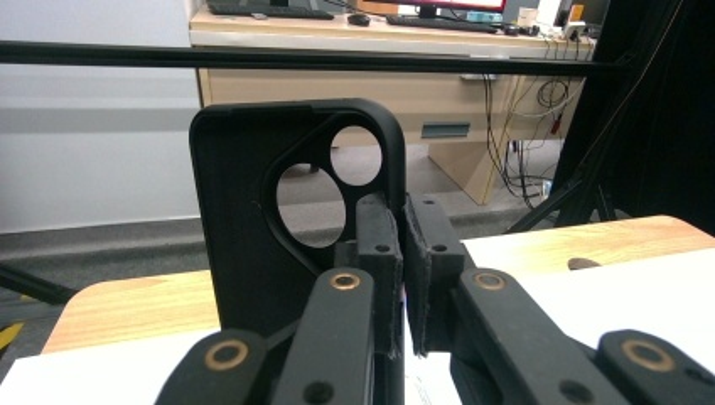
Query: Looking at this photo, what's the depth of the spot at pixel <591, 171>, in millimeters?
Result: Around 1337 mm
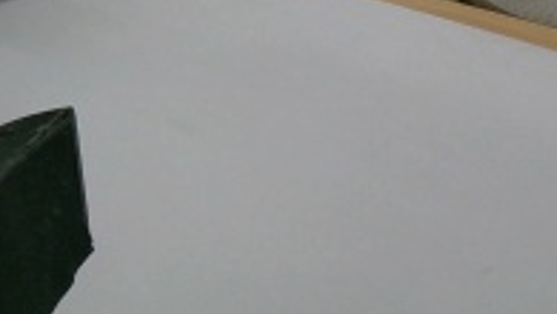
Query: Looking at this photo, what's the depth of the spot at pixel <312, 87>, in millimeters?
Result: Around 338 mm
